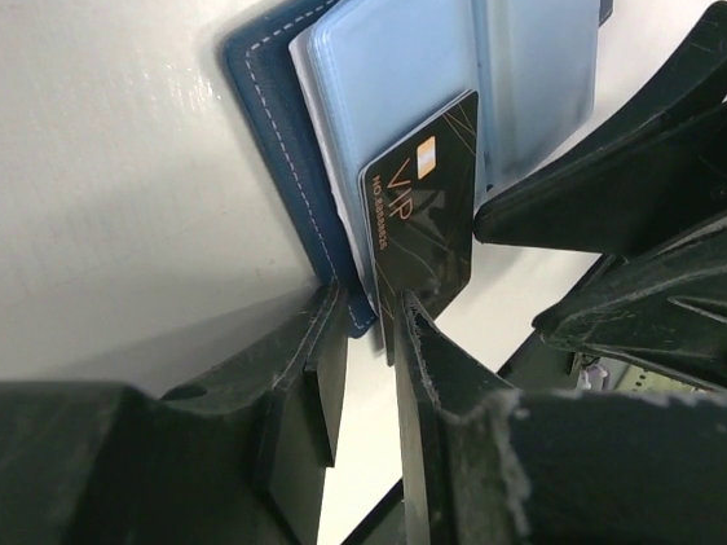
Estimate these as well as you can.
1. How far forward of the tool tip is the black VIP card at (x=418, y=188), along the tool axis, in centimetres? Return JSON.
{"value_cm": 2.9}
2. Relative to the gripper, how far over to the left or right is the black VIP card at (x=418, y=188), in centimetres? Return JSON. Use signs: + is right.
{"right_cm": 1.6}
